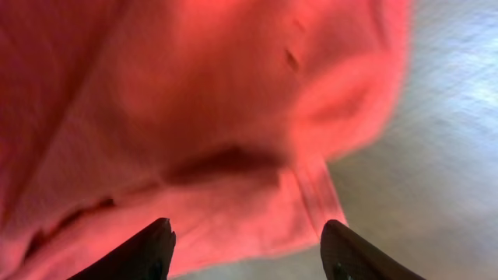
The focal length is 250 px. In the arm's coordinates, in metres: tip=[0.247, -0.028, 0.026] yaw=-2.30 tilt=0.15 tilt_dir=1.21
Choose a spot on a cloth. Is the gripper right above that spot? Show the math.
Cloth: pixel (210, 152)
Spot straight below the gripper: (257, 175)
Offset right in the image ≈ -0.023 m
Offset up in the image ≈ 0.013 m
Image right, in the arm's axes = (cos(yaw), sin(yaw)) = (cos(-2.30), sin(-2.30)) = (-0.666, -0.746)
Image up, in the arm's axes = (-sin(yaw), cos(yaw)) = (0.746, -0.666)
Move = offset right * image right + offset up * image up = -0.023 * (-0.666, -0.746) + 0.013 * (0.746, -0.666) = (0.025, 0.008) m
New position = tip + move = (0.247, -0.028) + (0.025, 0.008) = (0.272, -0.020) m
Length of the move = sqrt(0.025^2 + 0.008^2) = 0.026 m
Lined up (within 0.02 m)? 0.026 >= 0.02, so no
